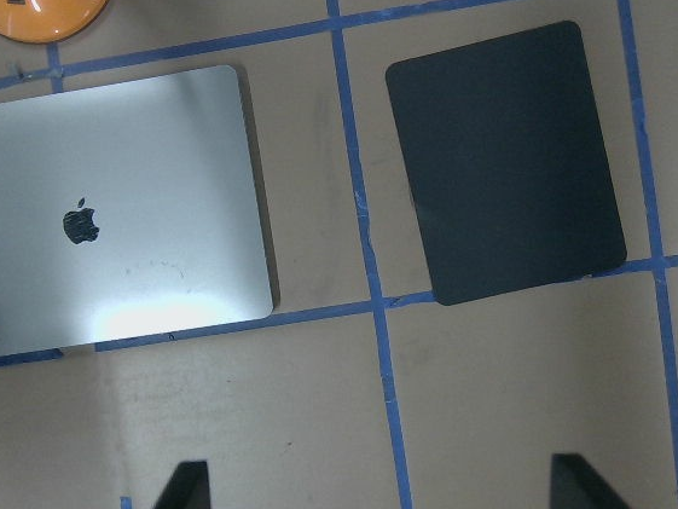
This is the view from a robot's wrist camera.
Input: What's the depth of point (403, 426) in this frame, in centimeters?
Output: Approx. 48.4 centimeters.
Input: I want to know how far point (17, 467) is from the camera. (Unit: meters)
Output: Approx. 0.497 meters.
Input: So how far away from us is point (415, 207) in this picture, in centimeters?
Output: Approx. 47.5 centimeters.
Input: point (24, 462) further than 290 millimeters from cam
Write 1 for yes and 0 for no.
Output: 1
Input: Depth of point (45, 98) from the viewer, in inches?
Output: Approx. 18.8 inches.
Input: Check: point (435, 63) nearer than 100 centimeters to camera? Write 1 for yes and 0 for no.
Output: 1
